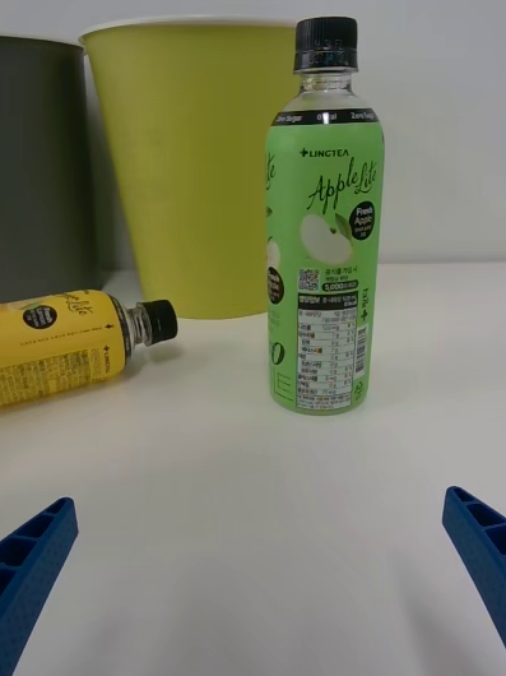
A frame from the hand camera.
Input: How far back from the lens is the yellow bottle at pixel x=54, y=350?
Output: 0.311 meters.
Input: What distance separates point x=263, y=508 from the camera?
Output: 0.232 meters.
Input: Determine whether the green bottle at pixel x=324, y=227 is positioned at a distance of less than 0.2 meters from the camera.
Output: No.
Input: Quick one: point x=269, y=194 nearer the lens than point x=101, y=563?
Output: No.
